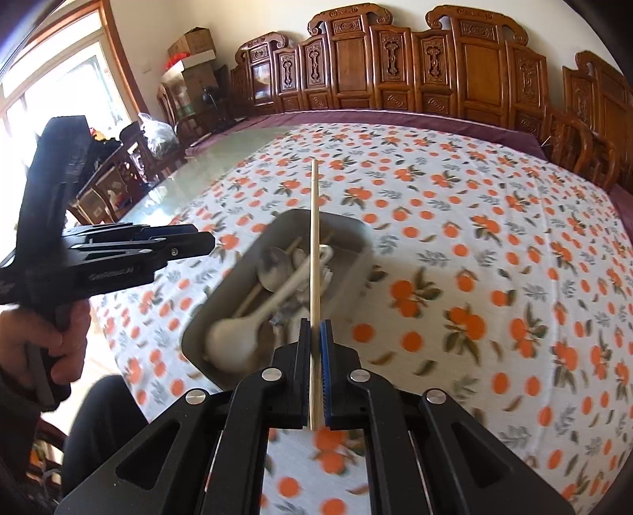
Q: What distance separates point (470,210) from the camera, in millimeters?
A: About 302 mm from the camera.
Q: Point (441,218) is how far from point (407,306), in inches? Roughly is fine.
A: The distance is about 6 in.
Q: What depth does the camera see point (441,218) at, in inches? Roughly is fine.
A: Maybe 12 in.
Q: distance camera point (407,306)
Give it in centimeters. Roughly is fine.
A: Roughly 24 cm from the viewpoint.
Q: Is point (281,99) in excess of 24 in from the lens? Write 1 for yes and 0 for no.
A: 1
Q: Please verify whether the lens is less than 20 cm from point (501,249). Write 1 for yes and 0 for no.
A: 0
